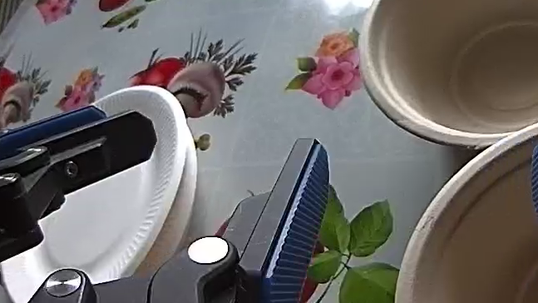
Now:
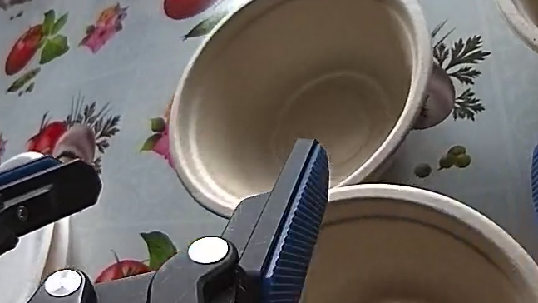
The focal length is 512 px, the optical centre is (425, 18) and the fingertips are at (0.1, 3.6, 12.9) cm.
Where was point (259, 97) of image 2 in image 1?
[438, 39]
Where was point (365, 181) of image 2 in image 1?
out of view
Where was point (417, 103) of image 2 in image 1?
out of view
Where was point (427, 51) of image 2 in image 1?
out of view
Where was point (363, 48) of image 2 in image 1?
out of view
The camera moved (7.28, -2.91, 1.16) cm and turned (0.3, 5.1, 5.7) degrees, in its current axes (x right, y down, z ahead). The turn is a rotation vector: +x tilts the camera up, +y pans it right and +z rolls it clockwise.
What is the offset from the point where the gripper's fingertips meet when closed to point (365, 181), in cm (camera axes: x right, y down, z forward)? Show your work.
Same point in image 1: out of view, so can't triangulate
Depth ≈ 17.5 cm
Right of the camera ≈ -2.1 cm
Down from the camera ≈ 5.8 cm
Offset = (right, down, depth) - fingertips = (-2.1, 5.8, 17.5) - (0.1, 3.6, 12.9) = (-2.2, 2.2, 4.6) cm
Between the fingers? no
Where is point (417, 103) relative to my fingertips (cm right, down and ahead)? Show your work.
Same point in image 1: out of view, so can't triangulate
Depth ≈ 18.7 cm
Right of the camera = (x - centre x) × depth / focal length = (417 - 425) × 18.7 / 512 = -0.3 cm
Down from the camera = (y - centre y) × depth / focal length = (103 - 18) × 18.7 / 512 = 3.1 cm
Offset = (right, down, depth) - fingertips = (-0.3, 3.1, 18.7) - (0.1, 3.6, 12.9) = (-0.4, -0.5, 5.8) cm
Between the fingers? no
